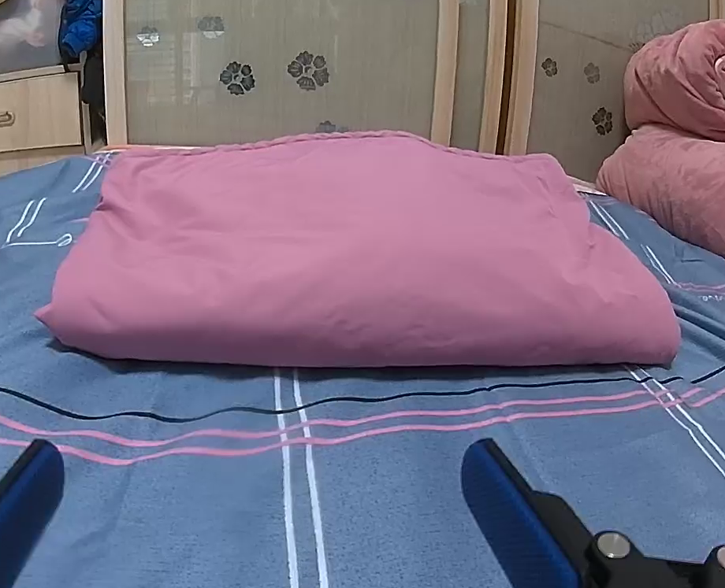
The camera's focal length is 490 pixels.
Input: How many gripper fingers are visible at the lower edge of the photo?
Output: Two gripper fingers are visible.
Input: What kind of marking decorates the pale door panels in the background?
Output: The panels are decorated with dark flower-like or paw-like motifs.
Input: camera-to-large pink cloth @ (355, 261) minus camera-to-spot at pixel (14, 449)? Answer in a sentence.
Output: That's about 132 mm.
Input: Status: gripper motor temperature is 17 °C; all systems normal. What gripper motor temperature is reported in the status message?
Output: 17 °C
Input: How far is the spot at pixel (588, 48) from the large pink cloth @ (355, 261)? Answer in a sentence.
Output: I get 1206 mm.
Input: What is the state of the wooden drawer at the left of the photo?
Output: The drawer is shut.
